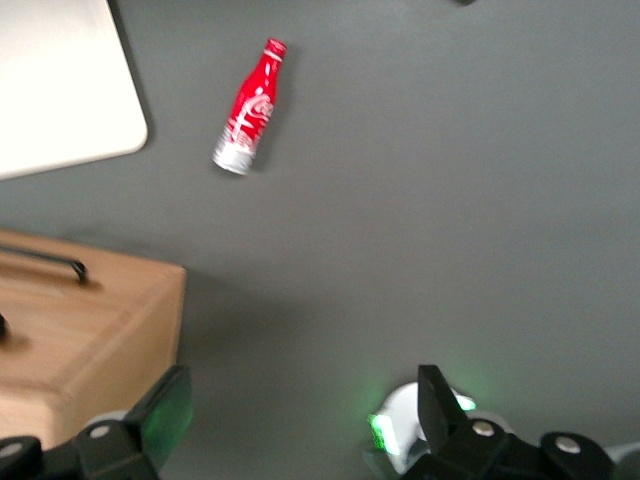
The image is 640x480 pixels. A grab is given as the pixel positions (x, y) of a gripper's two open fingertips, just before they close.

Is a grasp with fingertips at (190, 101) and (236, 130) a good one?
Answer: No

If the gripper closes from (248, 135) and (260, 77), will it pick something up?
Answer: No

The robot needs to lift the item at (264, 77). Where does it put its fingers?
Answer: [[231, 96], [276, 120]]

